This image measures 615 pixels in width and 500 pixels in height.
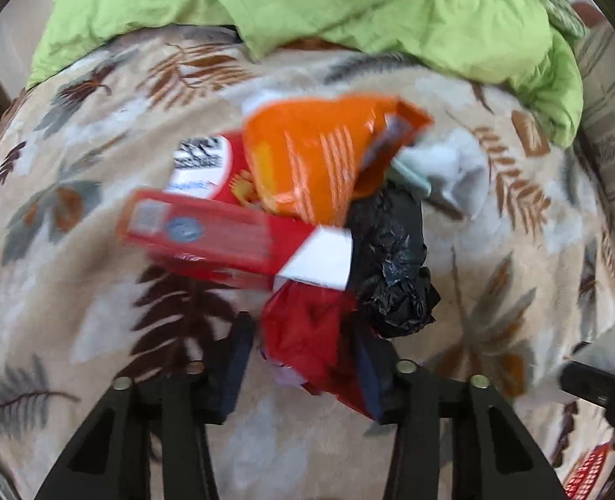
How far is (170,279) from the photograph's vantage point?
12.5 centimetres

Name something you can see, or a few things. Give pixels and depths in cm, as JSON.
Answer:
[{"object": "leaf-patterned blanket", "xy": [94, 299], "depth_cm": 11.2}, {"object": "orange packet", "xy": [315, 162], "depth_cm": 8.7}, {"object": "red carton", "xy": [219, 236], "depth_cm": 8.3}, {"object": "black plastic bag", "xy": [389, 265], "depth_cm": 11.4}, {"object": "crumpled red wrapper", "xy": [310, 332], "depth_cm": 9.7}]

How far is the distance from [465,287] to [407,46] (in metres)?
0.327

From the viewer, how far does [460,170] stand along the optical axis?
0.132 metres

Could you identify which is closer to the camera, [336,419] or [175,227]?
[175,227]

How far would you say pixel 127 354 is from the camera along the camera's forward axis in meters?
0.107

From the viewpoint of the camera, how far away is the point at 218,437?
0.100 metres

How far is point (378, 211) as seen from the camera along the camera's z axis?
0.121 metres

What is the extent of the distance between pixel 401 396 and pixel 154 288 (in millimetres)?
129

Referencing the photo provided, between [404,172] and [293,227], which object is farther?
[404,172]

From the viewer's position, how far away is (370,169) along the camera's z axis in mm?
111

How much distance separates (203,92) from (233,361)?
0.715 ft

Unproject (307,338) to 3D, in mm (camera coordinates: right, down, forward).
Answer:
(0, 34, 96)

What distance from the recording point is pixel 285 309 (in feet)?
0.323

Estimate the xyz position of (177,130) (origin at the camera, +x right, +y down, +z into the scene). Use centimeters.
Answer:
(-9.8, -9.1, 16.0)

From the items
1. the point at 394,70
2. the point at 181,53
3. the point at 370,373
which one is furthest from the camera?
the point at 394,70

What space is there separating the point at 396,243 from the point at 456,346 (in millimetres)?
86

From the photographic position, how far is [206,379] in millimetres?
71
